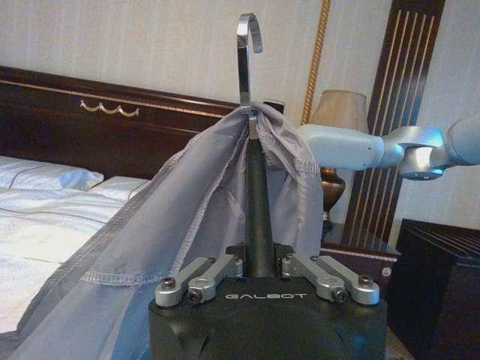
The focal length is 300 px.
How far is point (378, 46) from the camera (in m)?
1.748
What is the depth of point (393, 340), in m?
1.703
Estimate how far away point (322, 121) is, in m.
1.528
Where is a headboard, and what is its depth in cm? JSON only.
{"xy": [109, 129], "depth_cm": 174.7}
